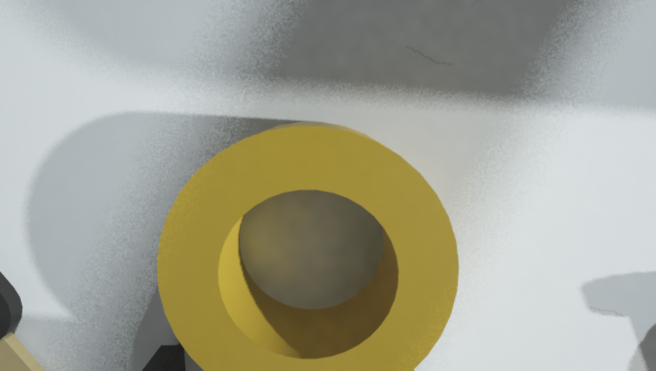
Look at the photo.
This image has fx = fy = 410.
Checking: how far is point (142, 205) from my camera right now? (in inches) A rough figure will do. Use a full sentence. From where the picture was taken, point (142, 205) is about 4 inches away.
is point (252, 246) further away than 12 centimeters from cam No
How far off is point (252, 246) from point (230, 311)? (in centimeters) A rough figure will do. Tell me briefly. Straight-line distance, point (230, 311) to point (252, 246): 2 centimeters.
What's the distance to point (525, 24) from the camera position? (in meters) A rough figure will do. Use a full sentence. Seen from the camera, point (525, 24) lies at a depth of 0.08 meters.
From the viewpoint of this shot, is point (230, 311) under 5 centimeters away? No
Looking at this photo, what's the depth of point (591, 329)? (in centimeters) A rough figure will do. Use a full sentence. Seen from the camera, point (591, 329) lies at a depth of 10 centimeters.
